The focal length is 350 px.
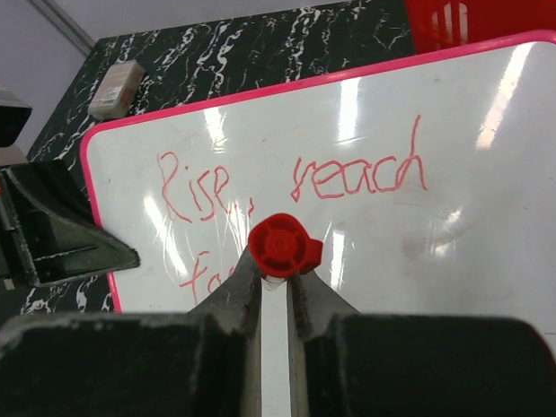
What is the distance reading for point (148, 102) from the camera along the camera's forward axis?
612 mm

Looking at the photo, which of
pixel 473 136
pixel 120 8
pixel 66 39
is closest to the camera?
pixel 473 136

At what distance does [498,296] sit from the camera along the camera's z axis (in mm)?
216

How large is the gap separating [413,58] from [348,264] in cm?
13.6

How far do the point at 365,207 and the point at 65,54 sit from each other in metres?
0.815

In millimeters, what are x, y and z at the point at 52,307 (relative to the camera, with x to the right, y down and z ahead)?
(-310, 136, 480)

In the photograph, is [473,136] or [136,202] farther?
[136,202]

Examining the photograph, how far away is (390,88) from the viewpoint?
0.216m

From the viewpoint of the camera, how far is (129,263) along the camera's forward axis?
0.963 feet

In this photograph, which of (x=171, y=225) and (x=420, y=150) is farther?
(x=171, y=225)

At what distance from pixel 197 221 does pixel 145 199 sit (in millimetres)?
48

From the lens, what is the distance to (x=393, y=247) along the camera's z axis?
0.231 meters

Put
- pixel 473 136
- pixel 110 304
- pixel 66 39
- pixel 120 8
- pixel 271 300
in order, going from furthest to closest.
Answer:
1. pixel 66 39
2. pixel 120 8
3. pixel 110 304
4. pixel 271 300
5. pixel 473 136

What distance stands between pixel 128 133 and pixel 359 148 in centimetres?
18.0

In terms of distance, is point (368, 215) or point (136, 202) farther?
point (136, 202)

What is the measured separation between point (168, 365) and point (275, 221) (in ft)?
0.189

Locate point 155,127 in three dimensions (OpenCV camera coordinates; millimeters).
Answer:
(-94, -62, 272)

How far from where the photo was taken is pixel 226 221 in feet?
0.871

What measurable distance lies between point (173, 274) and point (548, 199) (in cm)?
26.4

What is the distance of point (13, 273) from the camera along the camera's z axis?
0.915 feet

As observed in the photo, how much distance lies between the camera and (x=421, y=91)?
0.691 ft

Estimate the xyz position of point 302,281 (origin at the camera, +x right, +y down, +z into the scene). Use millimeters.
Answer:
(7, 21, 103)

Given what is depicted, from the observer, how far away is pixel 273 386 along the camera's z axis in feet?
0.904
